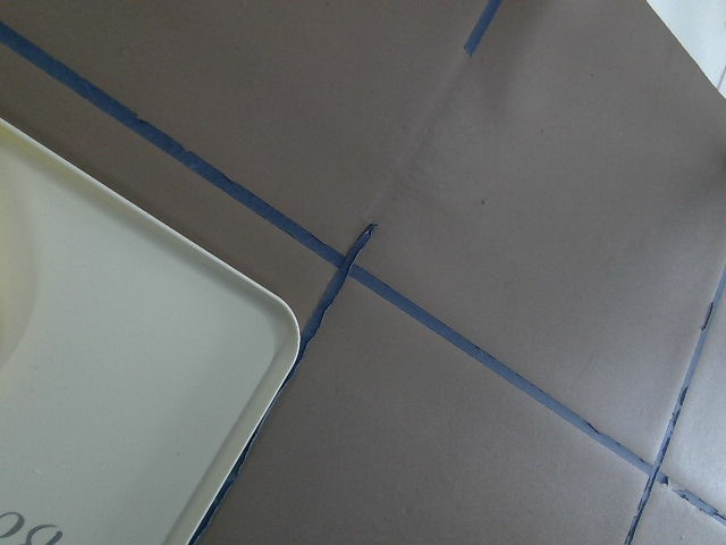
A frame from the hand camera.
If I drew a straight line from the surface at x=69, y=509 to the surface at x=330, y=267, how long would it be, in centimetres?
22.0 cm.
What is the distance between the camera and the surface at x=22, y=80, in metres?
0.300 m.
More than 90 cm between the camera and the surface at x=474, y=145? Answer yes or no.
No.
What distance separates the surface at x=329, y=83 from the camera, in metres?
0.382 m.
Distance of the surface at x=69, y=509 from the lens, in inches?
12.2 in.
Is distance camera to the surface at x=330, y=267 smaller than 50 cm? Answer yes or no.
Yes.
